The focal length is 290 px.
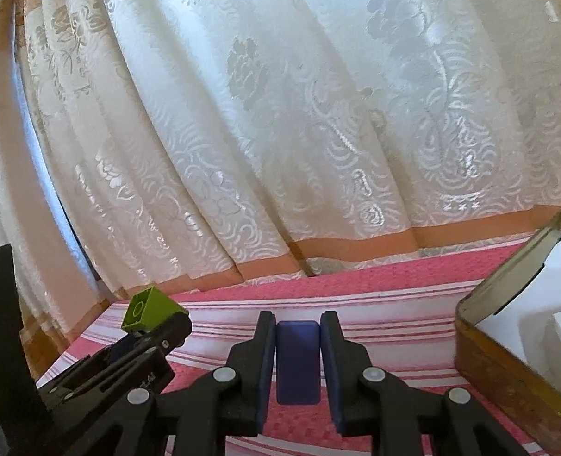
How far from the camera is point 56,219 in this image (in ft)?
1.640

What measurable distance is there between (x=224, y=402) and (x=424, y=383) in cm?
16.4

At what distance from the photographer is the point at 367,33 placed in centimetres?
22.7

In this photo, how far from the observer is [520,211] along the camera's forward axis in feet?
0.778

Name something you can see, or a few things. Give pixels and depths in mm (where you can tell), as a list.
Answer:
- open metal tin (524,394)
- dark blue block (297,362): 104 mm
- cream patterned curtain (338,112): 256 mm

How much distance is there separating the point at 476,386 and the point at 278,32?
0.342 metres

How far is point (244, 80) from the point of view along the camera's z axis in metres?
0.302

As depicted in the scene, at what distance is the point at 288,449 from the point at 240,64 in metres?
0.373

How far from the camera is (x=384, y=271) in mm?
311

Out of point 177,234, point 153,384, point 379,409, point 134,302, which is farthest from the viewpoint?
point 177,234

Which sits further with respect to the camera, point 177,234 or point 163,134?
point 177,234

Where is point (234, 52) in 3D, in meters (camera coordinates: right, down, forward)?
(-0.056, -0.206, 0.285)

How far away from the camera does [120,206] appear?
427mm

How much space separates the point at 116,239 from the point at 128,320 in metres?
0.341

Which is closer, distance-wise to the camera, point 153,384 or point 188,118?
point 153,384

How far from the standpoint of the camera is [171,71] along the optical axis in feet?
0.937

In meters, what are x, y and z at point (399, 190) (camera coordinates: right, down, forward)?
(0.131, -0.043, 0.293)

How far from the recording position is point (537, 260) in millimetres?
179
